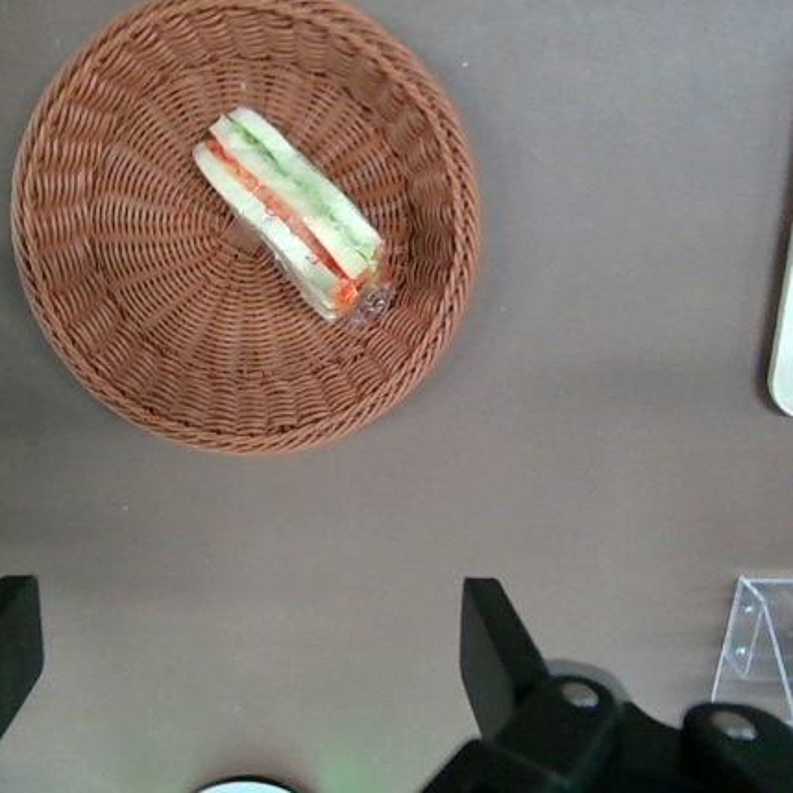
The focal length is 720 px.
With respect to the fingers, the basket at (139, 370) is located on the left.
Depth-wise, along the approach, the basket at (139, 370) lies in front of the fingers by 34.0 centimetres.
